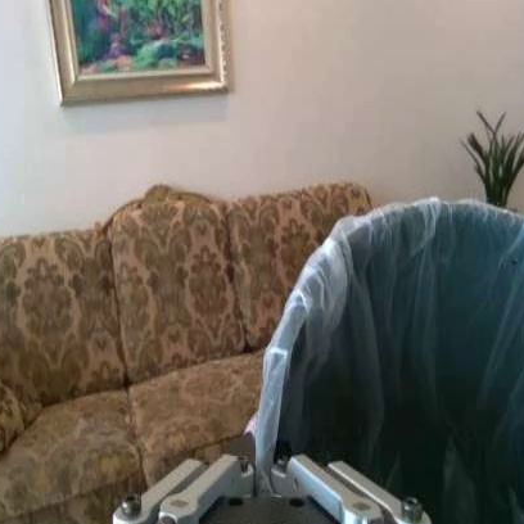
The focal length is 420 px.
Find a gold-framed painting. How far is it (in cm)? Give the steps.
Location: (122, 49)
Opposite edges: (55, 51), (228, 44)
Size in the image = √((228 - 55)² + (51 - 44)²) = 173 px
Physical size ≈ 79.4 cm
Depth = focal length × physical size / size in the image = 420 × 79.4 / 173 = 192.8 cm
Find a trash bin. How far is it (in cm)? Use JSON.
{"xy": [454, 352], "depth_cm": 27.4}
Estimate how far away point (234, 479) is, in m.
0.194
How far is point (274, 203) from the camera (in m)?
1.912
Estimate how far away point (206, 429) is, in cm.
124.1
